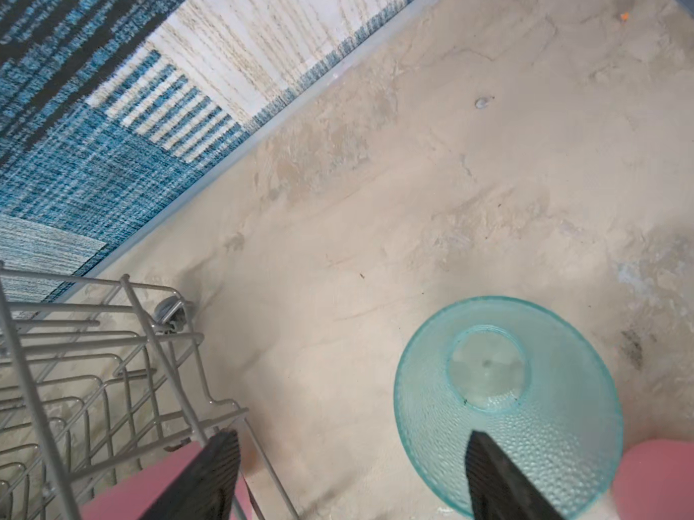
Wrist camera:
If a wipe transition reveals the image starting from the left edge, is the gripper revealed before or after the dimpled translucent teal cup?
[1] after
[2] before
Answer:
[2]
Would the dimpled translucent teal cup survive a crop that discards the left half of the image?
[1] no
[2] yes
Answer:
[2]
